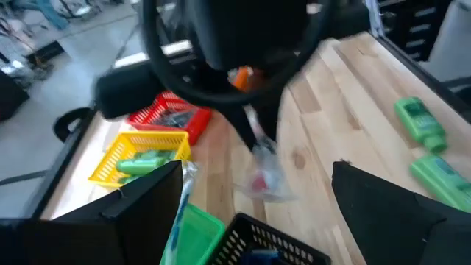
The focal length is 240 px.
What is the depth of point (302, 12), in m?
0.10
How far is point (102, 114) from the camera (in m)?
0.15
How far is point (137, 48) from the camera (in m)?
3.45
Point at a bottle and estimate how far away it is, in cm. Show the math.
Pixel: (425, 129)
Opposite edges: (401, 99), (442, 150)
Span in pixels = sqrt((442 - 401)**2 + (150 - 99)**2) = 65 px
True span ~ 9.9 cm
Distance = focal length * true span / span in pixels = 240 * 9.9 / 65 = 36.6 cm
